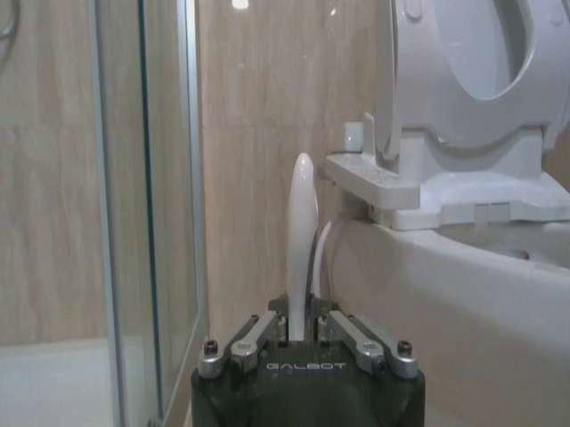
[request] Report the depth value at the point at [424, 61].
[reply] Roughly 54.7 cm
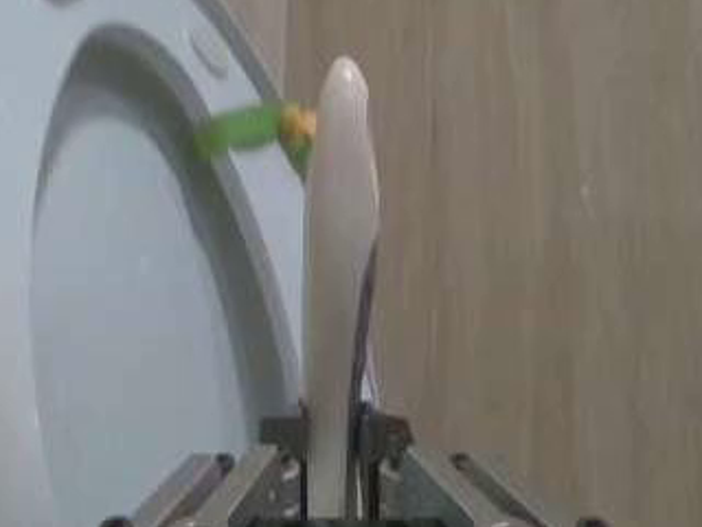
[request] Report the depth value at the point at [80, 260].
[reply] Roughly 47.5 cm
